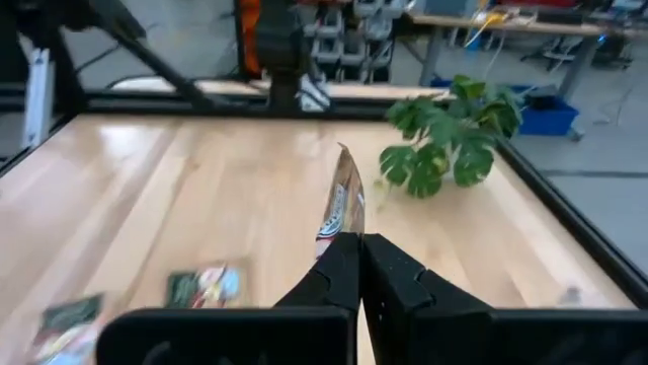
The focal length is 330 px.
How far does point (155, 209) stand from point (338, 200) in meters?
0.33

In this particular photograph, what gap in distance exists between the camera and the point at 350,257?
81mm

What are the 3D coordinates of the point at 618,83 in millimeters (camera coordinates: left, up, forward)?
(-3107, 1060, 3445)

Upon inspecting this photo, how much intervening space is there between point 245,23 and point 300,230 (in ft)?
7.90

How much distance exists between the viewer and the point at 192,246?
0.35m

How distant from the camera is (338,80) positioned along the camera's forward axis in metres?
2.21

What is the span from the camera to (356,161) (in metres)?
0.50

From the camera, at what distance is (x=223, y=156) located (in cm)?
48.9

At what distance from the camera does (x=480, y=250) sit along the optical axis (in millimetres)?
369

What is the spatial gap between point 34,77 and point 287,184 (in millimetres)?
426

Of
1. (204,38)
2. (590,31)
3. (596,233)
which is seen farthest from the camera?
(204,38)

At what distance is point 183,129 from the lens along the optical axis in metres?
0.55

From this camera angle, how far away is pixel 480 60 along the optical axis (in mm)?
3460

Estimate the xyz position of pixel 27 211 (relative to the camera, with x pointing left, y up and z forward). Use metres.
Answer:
(0.344, -0.032, 0.373)

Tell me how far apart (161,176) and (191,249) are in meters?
0.15

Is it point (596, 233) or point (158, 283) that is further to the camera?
point (596, 233)

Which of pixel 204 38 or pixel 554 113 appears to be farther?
pixel 204 38

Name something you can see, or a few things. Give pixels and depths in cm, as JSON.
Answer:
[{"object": "sachet", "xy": [344, 203], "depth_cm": 13.8}]
